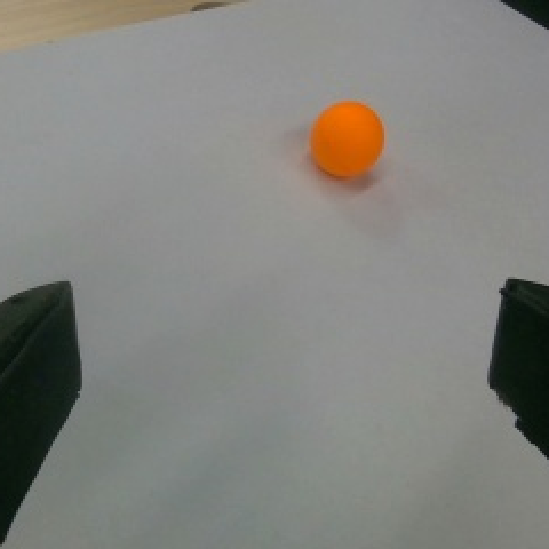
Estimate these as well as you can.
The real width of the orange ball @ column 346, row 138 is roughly 3.8cm.
